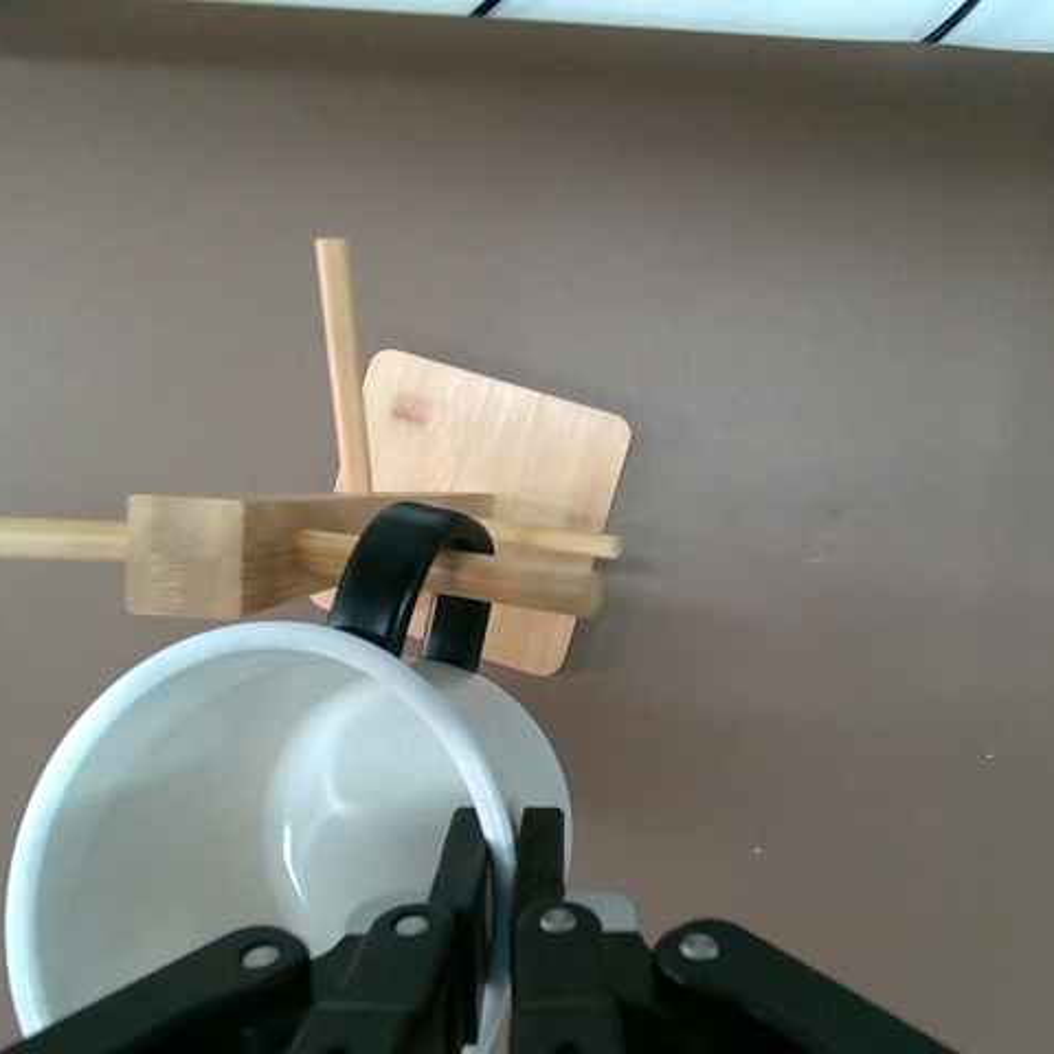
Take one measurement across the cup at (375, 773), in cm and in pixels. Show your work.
Physical span ≈ 10.5 cm
Edge pixels: (50, 762), (563, 780)
Apparent span = √((563 − 50)² + (780 − 762)²) = 513 px
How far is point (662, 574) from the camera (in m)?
0.499
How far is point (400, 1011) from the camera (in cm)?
9.2
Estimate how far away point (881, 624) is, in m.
0.492
